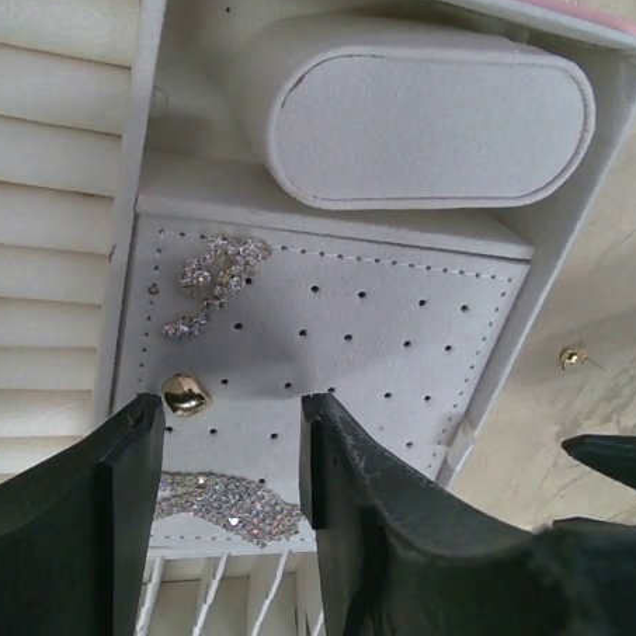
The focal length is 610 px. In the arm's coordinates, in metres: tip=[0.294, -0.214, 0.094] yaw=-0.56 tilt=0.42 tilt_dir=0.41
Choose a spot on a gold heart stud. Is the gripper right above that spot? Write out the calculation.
Gold heart stud: pixel (184, 393)
Going straight down, the gripper lands at: (235, 393)
Error right in the picture ≈ -0.012 m
Error up in the picture ≈ 0.003 m
Picture right, in the arm's axes = (cos(yaw), sin(yaw)) = (cos(-0.56), sin(-0.56)) = (0.847, -0.531)
Picture up, in the arm's axes = (-sin(yaw), cos(yaw)) = (0.531, 0.847)
Move = error right · picture right + error up · picture up = -0.012 · (0.847, -0.531) + 0.003 · (0.531, 0.847) = (-0.009, 0.009) m
Target = tip + move = (0.294, -0.214) + (-0.009, 0.009) = (0.285, -0.205) m
Distance to move = √((-0.009)² + 0.009²) = 0.013 m
Lined up (within 0.02 m)? 0.013 < 0.02, so yes
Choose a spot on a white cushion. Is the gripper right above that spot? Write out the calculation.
White cushion: pixel (427, 110)
Going straight down, the gripper lands at: (235, 393)
Error right in the picture ≈ 0.037 m
Error up in the picture ≈ 0.071 m
Picture right, in the arm's axes = (cos(yaw), sin(yaw)) = (cos(-0.56), sin(-0.56)) = (0.847, -0.531)
Picture up, in the arm's axes = (-sin(yaw), cos(yaw)) = (0.531, 0.847)
Move = error right · picture right + error up · picture up = 0.037 · (0.847, -0.531) + 0.071 · (0.531, 0.847) = (0.069, 0.040) m
Target = tip + move = (0.294, -0.214) + (0.069, 0.040) = (0.363, -0.174) m
Distance to move = √(0.069² + 0.040²) = 0.080 m
Lined up (within 0.02 m)? 0.080 ≥ 0.02, so no
